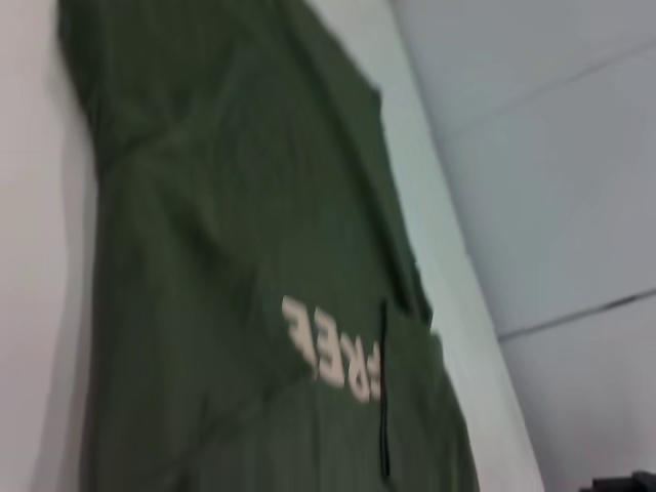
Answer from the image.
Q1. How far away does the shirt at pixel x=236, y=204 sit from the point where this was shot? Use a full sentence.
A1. The camera sees the shirt at pixel x=236, y=204 at a depth of 415 millimeters.

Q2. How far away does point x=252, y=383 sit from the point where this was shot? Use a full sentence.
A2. The camera sees point x=252, y=383 at a depth of 349 millimeters.

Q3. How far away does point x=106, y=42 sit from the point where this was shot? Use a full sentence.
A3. The camera sees point x=106, y=42 at a depth of 347 millimeters.

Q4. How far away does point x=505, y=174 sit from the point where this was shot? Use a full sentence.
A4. The camera sees point x=505, y=174 at a depth of 1047 millimeters.

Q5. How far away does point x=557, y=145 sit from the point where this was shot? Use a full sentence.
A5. The camera sees point x=557, y=145 at a depth of 1017 millimeters.

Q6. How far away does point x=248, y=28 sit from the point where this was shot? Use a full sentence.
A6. The camera sees point x=248, y=28 at a depth of 547 millimeters.

